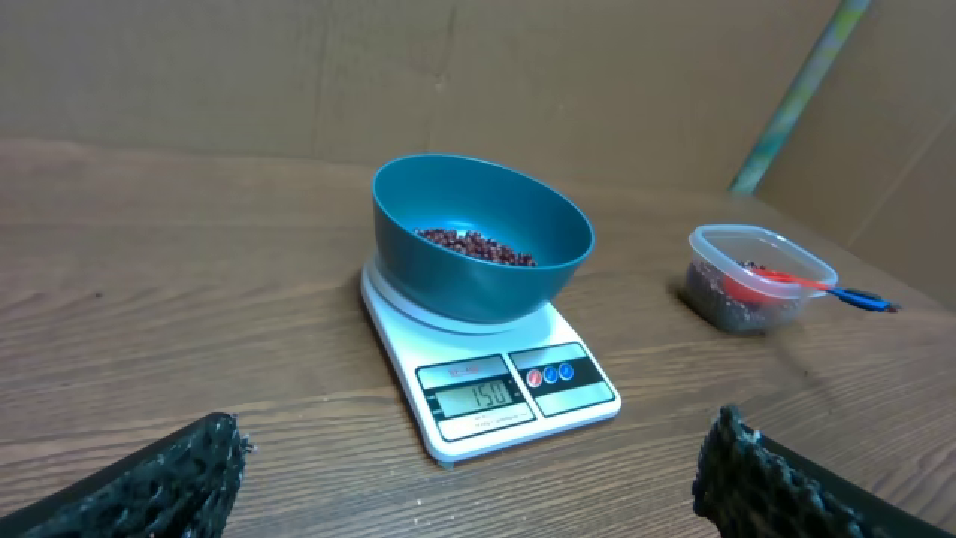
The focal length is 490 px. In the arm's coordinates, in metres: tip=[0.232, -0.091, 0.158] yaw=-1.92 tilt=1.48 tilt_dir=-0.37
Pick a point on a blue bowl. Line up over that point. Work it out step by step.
Blue bowl: pixel (481, 245)
Spot straight below the gripper: below the picture
Error right in the picture ≈ 0.033 m
Error up in the picture ≈ 0.314 m
Picture right, in the arm's axes = (cos(yaw), sin(yaw)) = (cos(-1.92), sin(-1.92)) = (-0.342, -0.940)
Picture up, in the arm's axes = (-sin(yaw), cos(yaw)) = (0.940, -0.342)
Move = error right · picture right + error up · picture up = 0.033 · (-0.342, -0.940) + 0.314 · (0.940, -0.342) = (0.284, -0.138) m
Target = tip + move = (0.232, -0.091) + (0.284, -0.138) = (0.516, -0.229) m
Distance to move = √(0.284² + (-0.138)²) = 0.316 m
Lined up already (within 0.02 m)? 0.316 ≥ 0.02, so no
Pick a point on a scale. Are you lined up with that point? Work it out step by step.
Scale: pixel (450, 336)
Spot straight below the gripper: below the picture
Error right in the picture ≈ 0.018 m
Error up in the picture ≈ 0.209 m
Picture right, in the arm's axes = (cos(yaw), sin(yaw)) = (cos(-1.92), sin(-1.92)) = (-0.342, -0.940)
Picture up, in the arm's axes = (-sin(yaw), cos(yaw)) = (0.940, -0.342)
Move = error right · picture right + error up · picture up = 0.018 · (-0.342, -0.940) + 0.209 · (0.940, -0.342) = (0.190, -0.088) m
Target = tip + move = (0.232, -0.091) + (0.190, -0.088) = (0.422, -0.179) m
Distance to move = √(0.190² + (-0.088)²) = 0.209 m
Lined up (within 0.02 m)? 0.209 ≥ 0.02, so no
